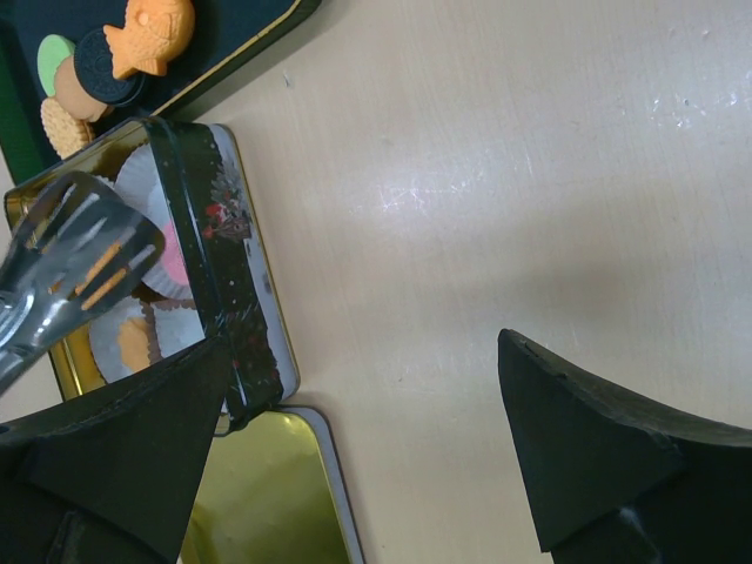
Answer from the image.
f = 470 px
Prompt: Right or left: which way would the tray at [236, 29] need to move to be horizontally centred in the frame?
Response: right

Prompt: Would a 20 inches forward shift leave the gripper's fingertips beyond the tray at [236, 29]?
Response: yes

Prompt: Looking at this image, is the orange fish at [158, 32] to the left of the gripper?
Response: yes

